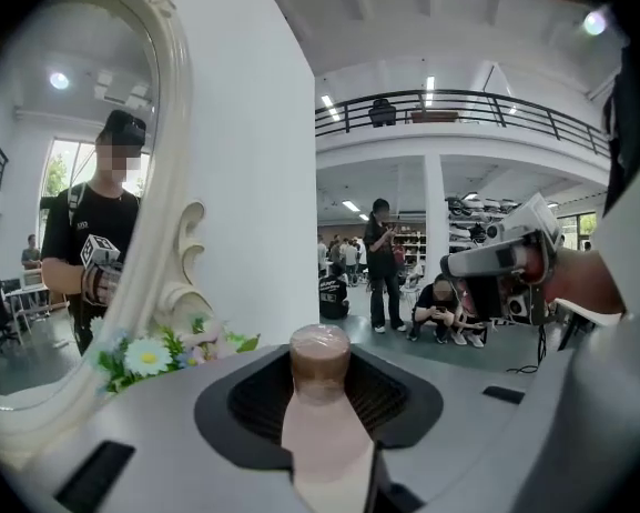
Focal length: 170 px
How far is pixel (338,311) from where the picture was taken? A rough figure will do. About 2.5 m from the camera.
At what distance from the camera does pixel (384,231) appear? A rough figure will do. 1.9 m or so.
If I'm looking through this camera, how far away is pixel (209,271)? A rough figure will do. About 0.3 m from the camera.
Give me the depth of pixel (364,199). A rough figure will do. Looks like 4.3 m.
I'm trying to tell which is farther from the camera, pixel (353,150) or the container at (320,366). Pixel (353,150) is the farther one.
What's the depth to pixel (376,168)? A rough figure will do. It's 2.7 m away.
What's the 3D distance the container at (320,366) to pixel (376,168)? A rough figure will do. Around 3.2 m.
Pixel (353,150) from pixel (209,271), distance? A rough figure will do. I get 2.8 m.
